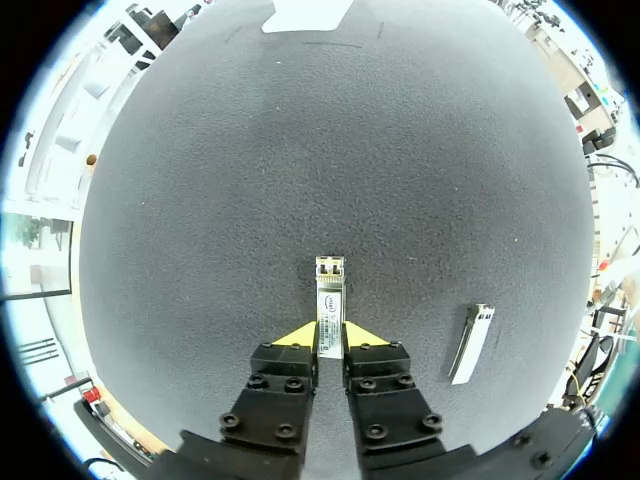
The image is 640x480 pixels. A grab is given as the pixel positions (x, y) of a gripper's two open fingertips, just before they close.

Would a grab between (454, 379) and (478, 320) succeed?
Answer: No

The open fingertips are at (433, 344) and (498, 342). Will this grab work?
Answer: Yes

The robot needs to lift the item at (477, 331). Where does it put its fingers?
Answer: [[447, 344], [488, 344]]

